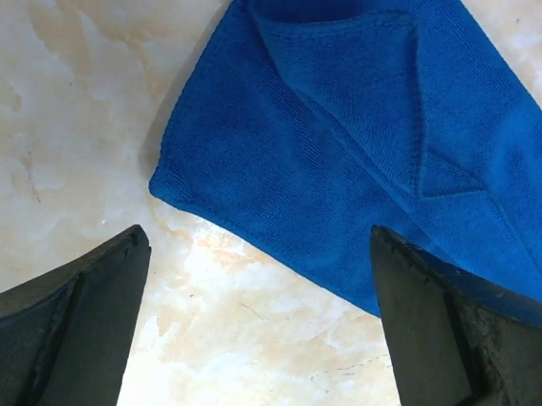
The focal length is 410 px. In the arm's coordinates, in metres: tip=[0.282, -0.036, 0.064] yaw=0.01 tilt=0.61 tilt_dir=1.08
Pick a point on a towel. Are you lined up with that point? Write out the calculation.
Towel: pixel (359, 121)
Spot straight below the gripper: (223, 190)
Error right in the picture ≈ 0.066 m
Error up in the picture ≈ 0.029 m
Picture right, in the arm's axes = (cos(yaw), sin(yaw)) = (cos(0.01), sin(0.01)) = (1.000, 0.010)
Picture up, in the arm's axes = (-sin(yaw), cos(yaw)) = (-0.010, 1.000)
Move = error right · picture right + error up · picture up = 0.066 · (1.000, 0.010) + 0.029 · (-0.010, 1.000) = (0.066, 0.030) m
New position = tip + move = (0.282, -0.036) + (0.066, 0.030) = (0.348, -0.006) m
Distance to move = √(0.066² + 0.030²) = 0.072 m
Lined up (within 0.02 m)? 0.072 ≥ 0.02, so no
